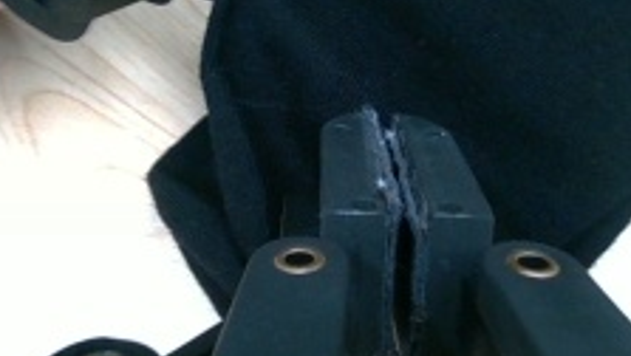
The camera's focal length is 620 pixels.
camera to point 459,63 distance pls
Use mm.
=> Approx. 123 mm
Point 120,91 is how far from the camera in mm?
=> Approx. 155 mm
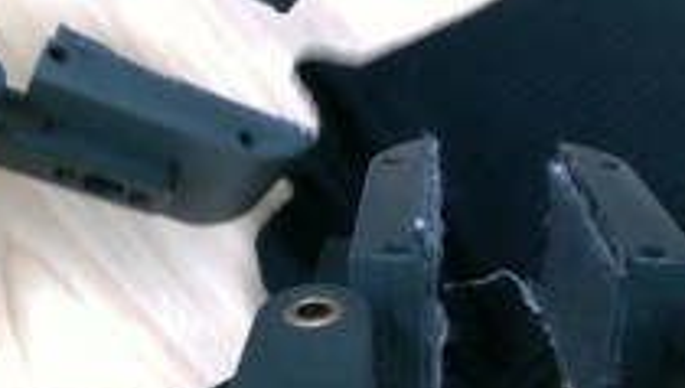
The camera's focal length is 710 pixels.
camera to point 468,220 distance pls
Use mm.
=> Approx. 166 mm
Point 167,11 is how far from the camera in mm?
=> Approx. 222 mm
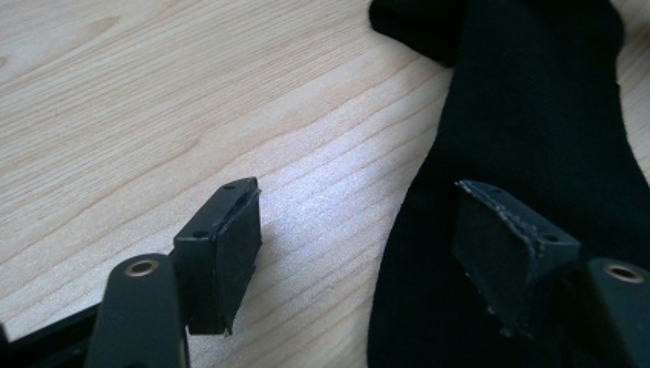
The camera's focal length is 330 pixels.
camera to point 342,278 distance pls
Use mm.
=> Approx. 101 mm
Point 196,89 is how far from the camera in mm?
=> Approx. 140 mm
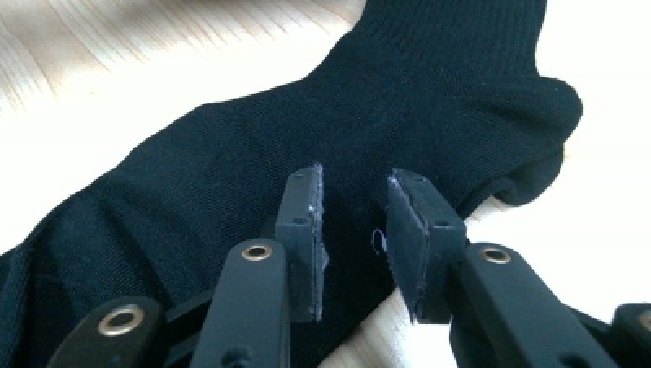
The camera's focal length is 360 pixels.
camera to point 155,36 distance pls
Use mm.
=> Approx. 165 mm
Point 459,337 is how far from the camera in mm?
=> Approx. 68 mm
